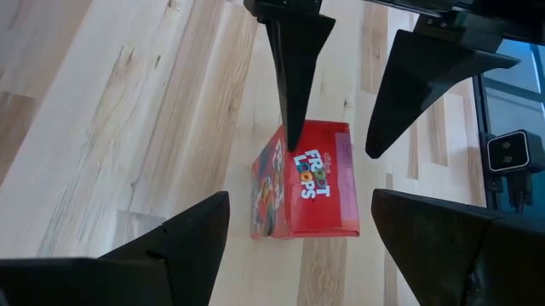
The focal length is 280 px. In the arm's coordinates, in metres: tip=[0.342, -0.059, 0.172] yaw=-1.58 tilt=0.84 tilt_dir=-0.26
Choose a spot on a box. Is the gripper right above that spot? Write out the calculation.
Box: at (303, 185)
Going straight down, the gripper lands at: (239, 253)
Gap right in the picture ≈ 0.018 m
Gap up in the picture ≈ 0.023 m
Picture right, in the arm's axes = (cos(yaw), sin(yaw)) = (cos(-1.58), sin(-1.58)) = (-0.009, -1.000)
Picture up, in the arm's axes = (-sin(yaw), cos(yaw)) = (1.000, -0.009)
Move = gap right · picture right + gap up · picture up = 0.018 · (-0.009, -1.000) + 0.023 · (1.000, -0.009) = (0.023, -0.018) m
Target = tip + move = (0.342, -0.059) + (0.023, -0.018) = (0.365, -0.077) m
Distance to move = √(0.023² + (-0.018)²) = 0.029 m
Lined up (within 0.02 m)? 0.029 ≥ 0.02, so no
